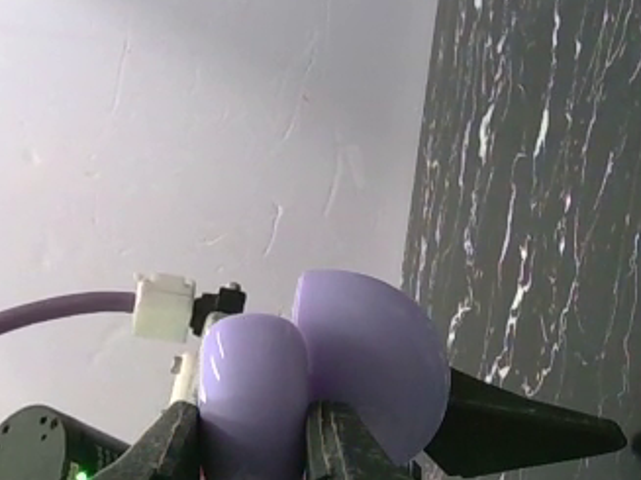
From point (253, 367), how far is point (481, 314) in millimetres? 409 millimeters
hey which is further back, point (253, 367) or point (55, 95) point (55, 95)
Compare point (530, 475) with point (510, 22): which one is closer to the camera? point (530, 475)
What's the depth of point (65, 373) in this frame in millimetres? 853 millimeters
